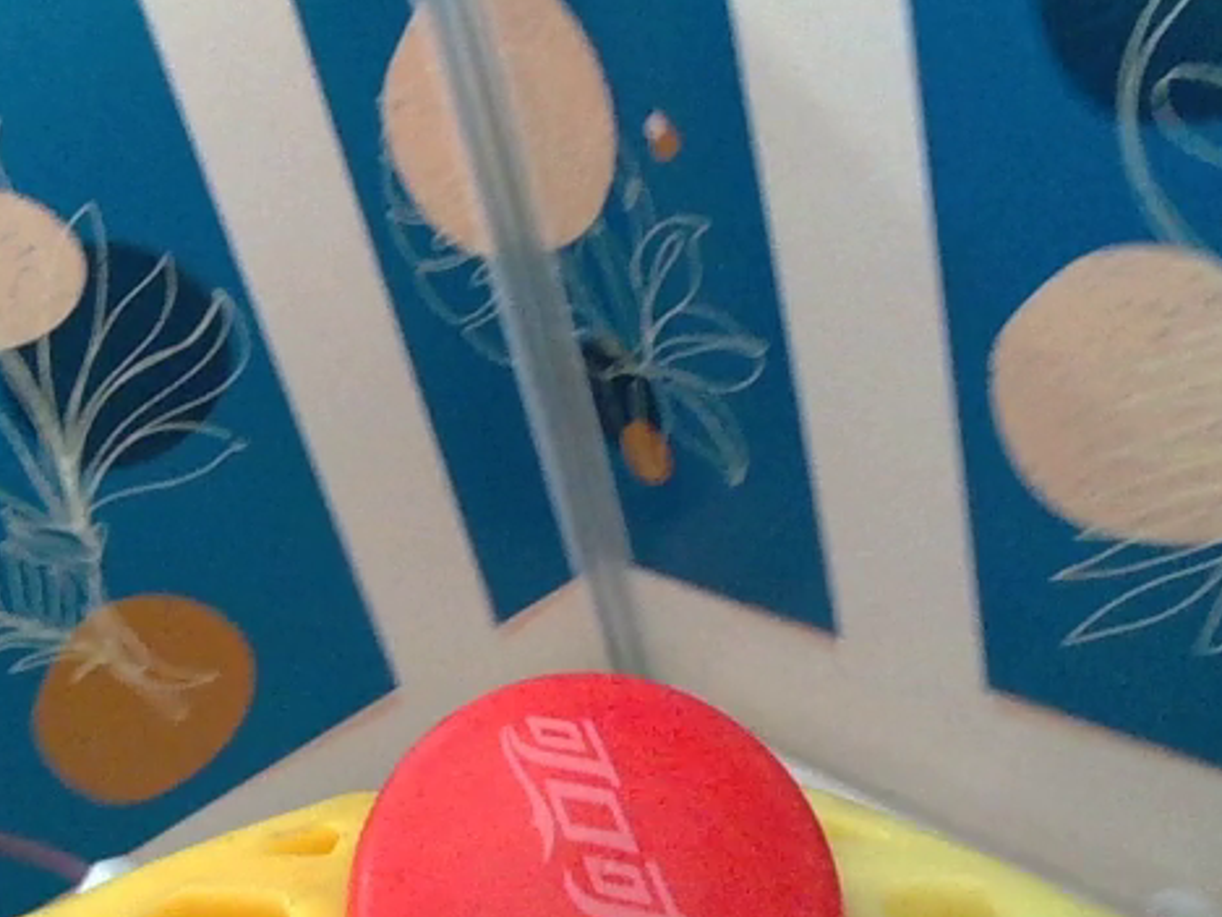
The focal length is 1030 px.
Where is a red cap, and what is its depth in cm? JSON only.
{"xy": [594, 907], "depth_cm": 6.1}
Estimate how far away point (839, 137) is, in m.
0.61
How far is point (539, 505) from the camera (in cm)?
96.9
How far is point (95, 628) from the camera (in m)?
0.75
